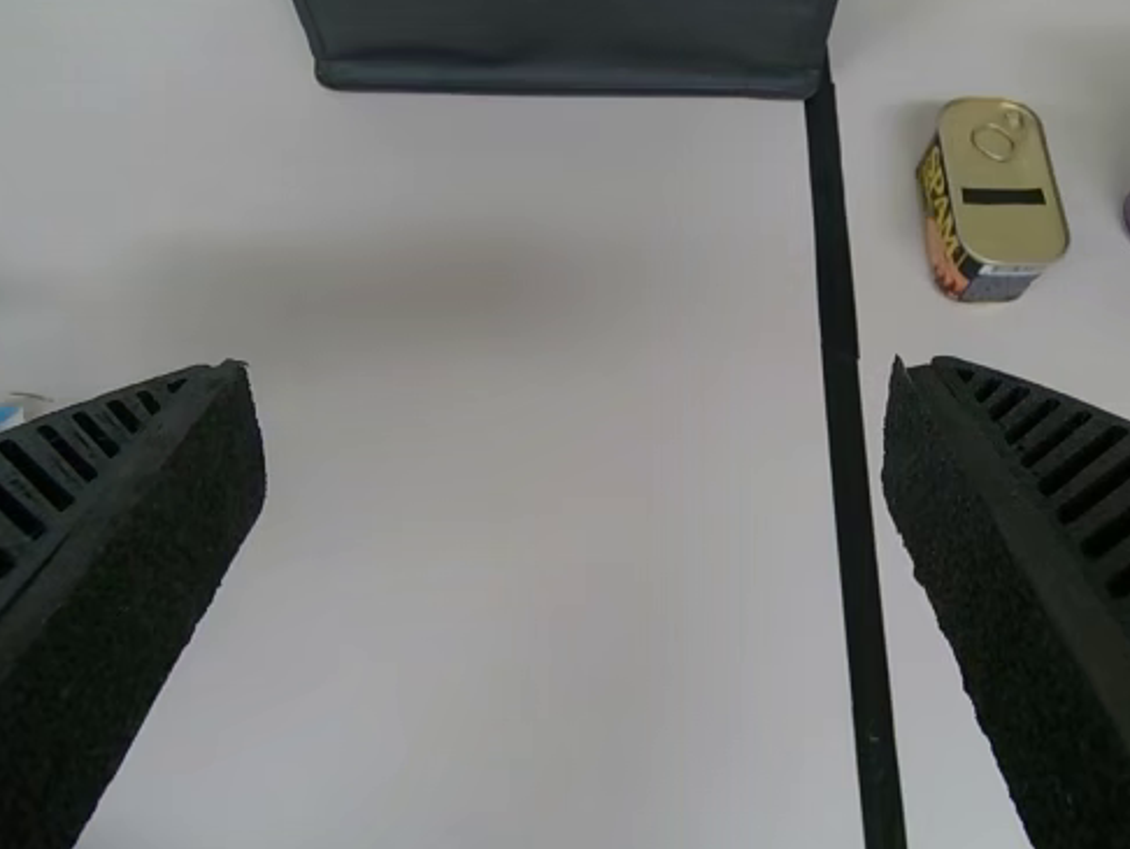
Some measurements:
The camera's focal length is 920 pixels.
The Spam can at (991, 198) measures 0.064 metres across.
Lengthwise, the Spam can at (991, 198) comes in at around 0.110 metres.
